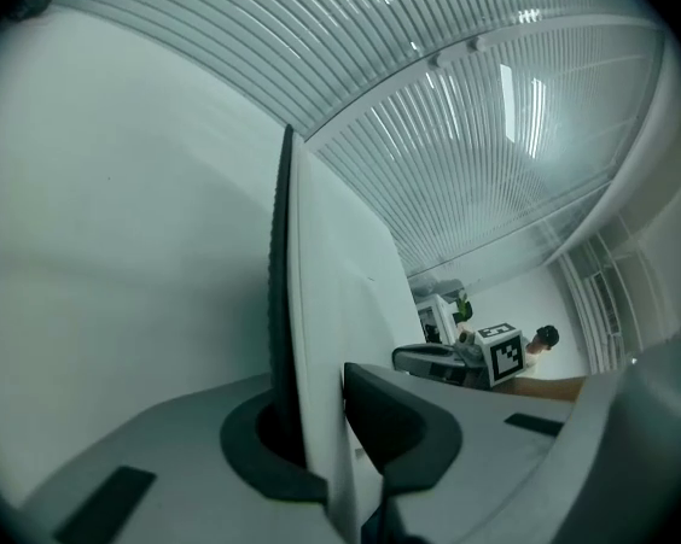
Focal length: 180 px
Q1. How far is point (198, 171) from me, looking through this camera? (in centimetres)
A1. 13.8

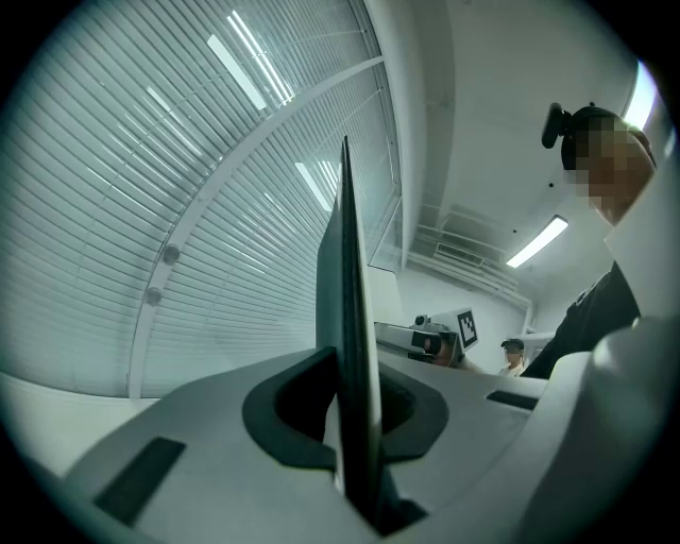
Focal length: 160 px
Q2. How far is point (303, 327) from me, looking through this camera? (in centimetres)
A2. 89.9

